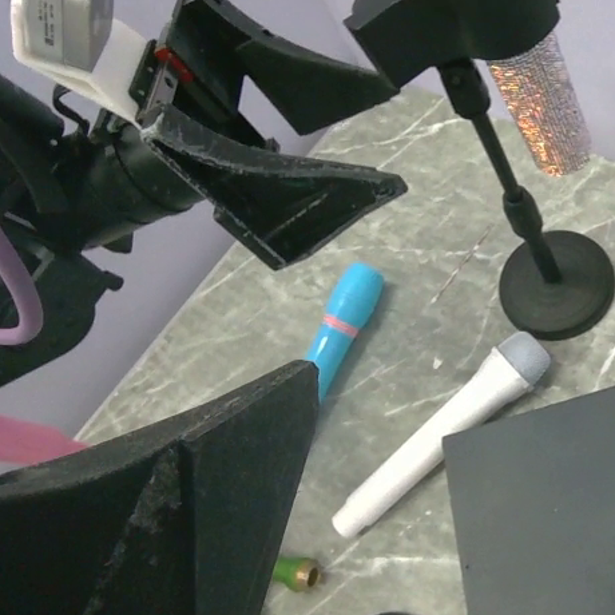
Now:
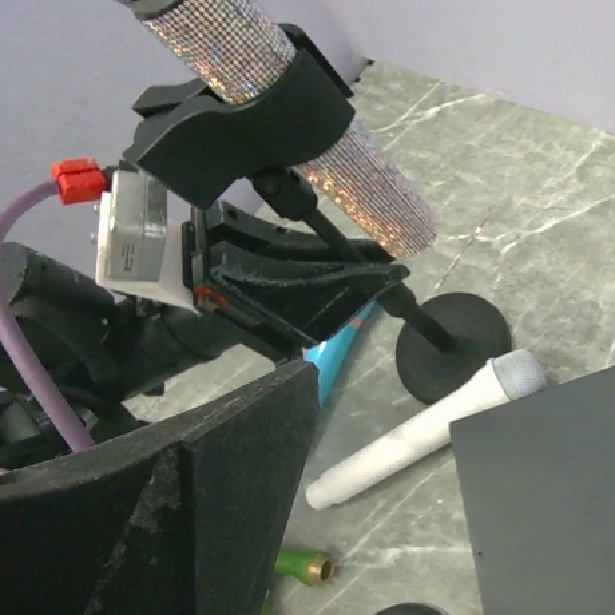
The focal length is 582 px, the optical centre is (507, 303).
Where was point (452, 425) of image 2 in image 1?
[445, 440]
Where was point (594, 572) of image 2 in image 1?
[578, 590]
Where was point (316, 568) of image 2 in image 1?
[303, 575]
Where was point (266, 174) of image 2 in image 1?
moved
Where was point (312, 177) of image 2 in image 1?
moved
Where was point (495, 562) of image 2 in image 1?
[482, 576]
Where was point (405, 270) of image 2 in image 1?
moved
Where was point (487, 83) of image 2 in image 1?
hidden
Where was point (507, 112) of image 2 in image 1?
[509, 133]
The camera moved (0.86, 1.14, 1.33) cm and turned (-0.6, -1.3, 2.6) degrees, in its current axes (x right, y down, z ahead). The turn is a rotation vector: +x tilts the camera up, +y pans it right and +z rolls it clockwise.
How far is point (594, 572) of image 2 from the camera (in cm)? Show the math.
In image 1: (578, 590)
Lens distortion: small
Without the rotation = (578, 590) rotated by (0.6, 1.3, -2.6) degrees = (604, 580)
Parallax in x = 604 - 594 = 10 px
Pixels from centre = 604 - 507 = 97 px
Depth = (focal length × move right - pixels from centre × move ahead) / parallax = (582 × 0.86 - 97 × 1.33) / 10 = (500.52 - 129.01) / 10 = 371.51 / 10 = 37.2 cm
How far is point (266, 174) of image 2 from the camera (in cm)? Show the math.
In image 1: it moved, so can't triangulate
Estimated depth ≈ 27.8 cm
